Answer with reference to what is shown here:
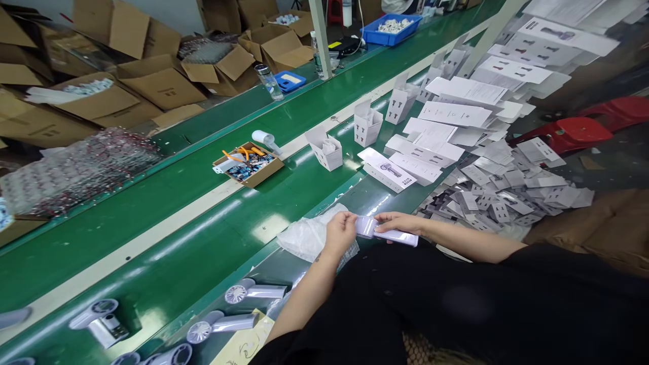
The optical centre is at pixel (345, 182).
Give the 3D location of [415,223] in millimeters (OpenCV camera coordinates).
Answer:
(157, 122, 358)

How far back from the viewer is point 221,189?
2.168 feet

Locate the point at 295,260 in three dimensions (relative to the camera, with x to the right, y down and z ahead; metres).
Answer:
(-0.169, 0.343, 0.526)

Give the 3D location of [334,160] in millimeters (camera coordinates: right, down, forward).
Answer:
(-43, -112, 612)

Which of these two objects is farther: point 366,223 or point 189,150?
point 189,150

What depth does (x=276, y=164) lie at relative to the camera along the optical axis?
652 mm

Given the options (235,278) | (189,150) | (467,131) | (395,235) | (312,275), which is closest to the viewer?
(312,275)

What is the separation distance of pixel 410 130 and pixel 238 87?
2.345 m

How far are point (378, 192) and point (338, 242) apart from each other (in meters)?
0.354

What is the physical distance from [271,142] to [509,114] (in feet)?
2.785

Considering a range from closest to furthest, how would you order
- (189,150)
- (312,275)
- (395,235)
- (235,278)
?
(312,275) → (395,235) → (235,278) → (189,150)

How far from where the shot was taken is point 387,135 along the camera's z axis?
89.4 cm

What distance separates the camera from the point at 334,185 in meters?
0.685

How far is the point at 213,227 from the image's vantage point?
603 millimetres

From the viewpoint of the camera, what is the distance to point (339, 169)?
0.739 meters

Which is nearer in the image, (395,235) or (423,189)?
(395,235)

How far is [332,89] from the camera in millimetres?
1031

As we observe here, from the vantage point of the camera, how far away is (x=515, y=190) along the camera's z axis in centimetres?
137.3

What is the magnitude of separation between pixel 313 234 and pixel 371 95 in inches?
38.14

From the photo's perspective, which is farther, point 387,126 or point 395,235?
point 387,126

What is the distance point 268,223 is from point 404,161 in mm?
606

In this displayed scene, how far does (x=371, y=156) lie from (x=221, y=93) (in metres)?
2.624

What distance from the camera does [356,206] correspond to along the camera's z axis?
2.015ft
